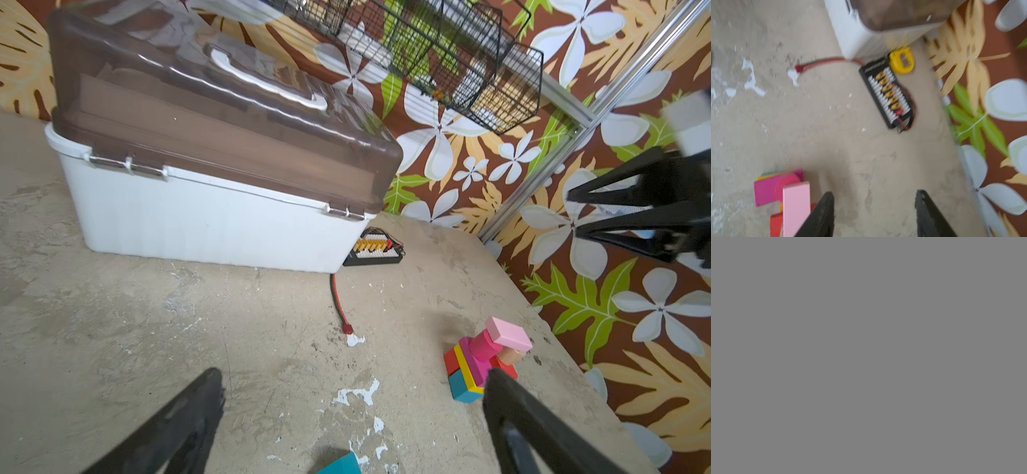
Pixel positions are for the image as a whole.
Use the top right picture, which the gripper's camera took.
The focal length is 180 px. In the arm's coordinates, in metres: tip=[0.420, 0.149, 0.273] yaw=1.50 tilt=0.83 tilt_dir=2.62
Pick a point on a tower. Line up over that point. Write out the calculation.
Tower: pixel (786, 198)
Where the gripper would land: (808, 166)
Offset right in the picture ≈ -0.033 m
Offset up in the picture ≈ -0.024 m
Picture right, in the arm's axes = (cos(yaw), sin(yaw)) = (cos(1.50), sin(1.50)) = (0.071, 0.997)
Picture up, in the arm's axes = (-sin(yaw), cos(yaw)) = (-0.997, 0.071)
Move = offset right × picture right + offset up × picture up = -0.033 × (0.071, 0.997) + (-0.024) × (-0.997, 0.071) = (0.022, -0.035) m
New position = tip + move = (0.420, 0.149) + (0.022, -0.035) = (0.442, 0.114) m
Length of the move = √(0.022² + (-0.035)²) = 0.041 m
Already lined up (within 0.02 m)? 0.041 ≥ 0.02, so no
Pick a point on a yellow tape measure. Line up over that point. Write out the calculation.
Yellow tape measure: pixel (901, 59)
Where the gripper would land: (808, 166)
Offset right in the picture ≈ 0.182 m
Offset up in the picture ≈ 0.213 m
Picture right, in the arm's axes = (cos(yaw), sin(yaw)) = (cos(1.50), sin(1.50)) = (0.071, 0.997)
Picture up, in the arm's axes = (-sin(yaw), cos(yaw)) = (-0.997, 0.071)
Move = offset right × picture right + offset up × picture up = 0.182 × (0.071, 0.997) + 0.213 × (-0.997, 0.071) = (-0.199, 0.197) m
New position = tip + move = (0.420, 0.149) + (-0.199, 0.197) = (0.221, 0.346) m
Length of the move = √((-0.199)² + 0.197²) = 0.280 m
Already lined up (within 0.02 m)? 0.280 ≥ 0.02, so no
